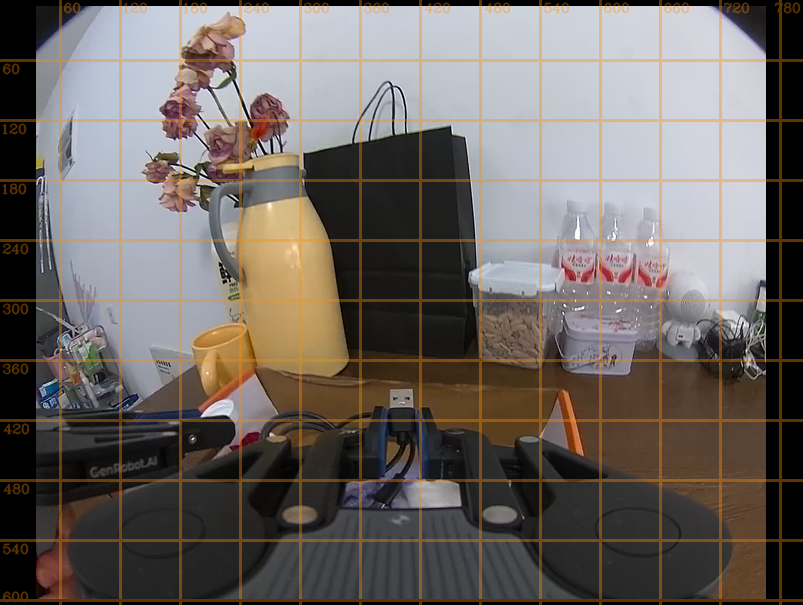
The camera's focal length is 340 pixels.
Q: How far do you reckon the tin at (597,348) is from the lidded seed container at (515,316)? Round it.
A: 12 centimeters.
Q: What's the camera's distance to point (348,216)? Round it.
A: 49 centimeters.
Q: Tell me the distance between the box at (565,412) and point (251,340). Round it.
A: 41 centimeters.
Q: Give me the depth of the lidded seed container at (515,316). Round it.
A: 43 centimeters.
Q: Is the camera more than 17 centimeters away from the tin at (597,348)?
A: Yes.
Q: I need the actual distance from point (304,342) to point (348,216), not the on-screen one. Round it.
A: 21 centimeters.
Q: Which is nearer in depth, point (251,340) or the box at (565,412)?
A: The box at (565,412).
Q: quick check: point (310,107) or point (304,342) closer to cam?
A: Point (304,342).
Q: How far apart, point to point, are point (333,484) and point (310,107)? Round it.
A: 68 centimeters.
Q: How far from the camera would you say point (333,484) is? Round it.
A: 7 centimeters.
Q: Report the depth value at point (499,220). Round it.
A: 51 centimeters.
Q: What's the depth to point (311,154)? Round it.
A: 48 centimeters.
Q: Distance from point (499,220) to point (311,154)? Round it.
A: 32 centimeters.
